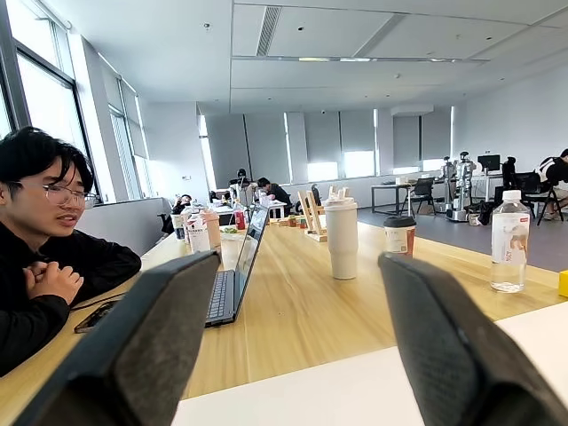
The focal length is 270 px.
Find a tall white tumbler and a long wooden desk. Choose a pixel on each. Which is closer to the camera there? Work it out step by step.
Tall white tumbler: pixel (342, 234), depth ~ 61.1 cm
Long wooden desk: pixel (293, 302), depth ~ 55.1 cm
Compare the depths: 55.1 < 61.1
Answer: long wooden desk
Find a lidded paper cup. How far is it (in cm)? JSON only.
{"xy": [399, 234], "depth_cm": 62.7}
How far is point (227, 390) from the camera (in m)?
0.332
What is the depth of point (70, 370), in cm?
4.7
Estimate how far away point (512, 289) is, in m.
0.501
